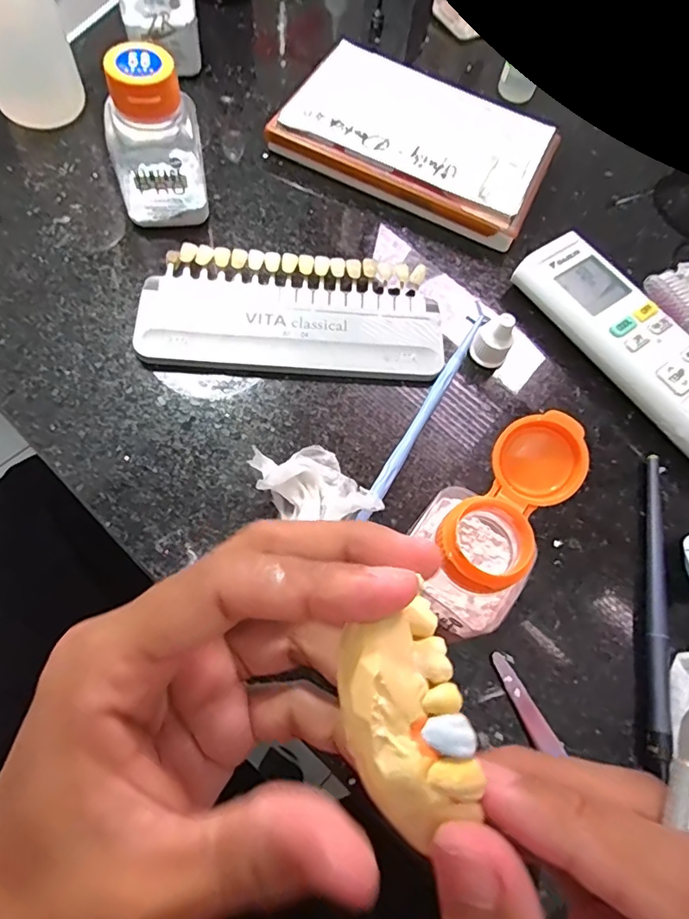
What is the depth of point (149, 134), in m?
0.238
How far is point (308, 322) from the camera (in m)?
0.260
